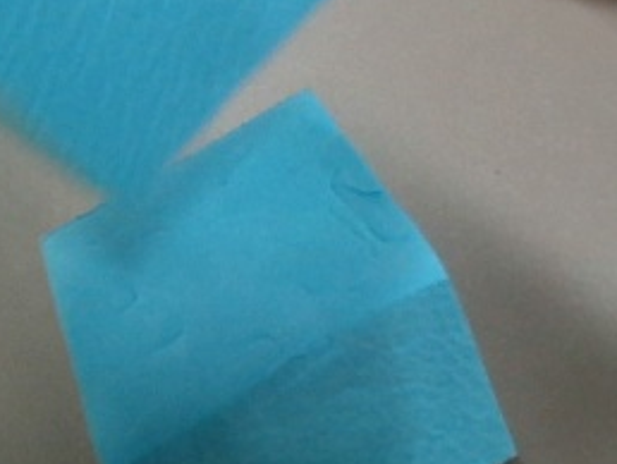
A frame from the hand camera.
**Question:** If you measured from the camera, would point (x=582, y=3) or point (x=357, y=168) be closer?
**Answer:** point (x=357, y=168)

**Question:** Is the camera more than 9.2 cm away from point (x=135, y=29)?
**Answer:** yes

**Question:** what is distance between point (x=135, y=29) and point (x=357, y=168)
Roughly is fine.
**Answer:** 5 cm

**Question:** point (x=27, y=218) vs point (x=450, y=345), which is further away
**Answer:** point (x=27, y=218)

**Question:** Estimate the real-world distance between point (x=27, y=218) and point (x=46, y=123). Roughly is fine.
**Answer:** 17 cm

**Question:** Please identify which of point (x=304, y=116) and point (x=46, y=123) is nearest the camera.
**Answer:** point (x=46, y=123)

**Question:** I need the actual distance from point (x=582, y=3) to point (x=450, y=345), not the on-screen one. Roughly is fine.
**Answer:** 15 cm

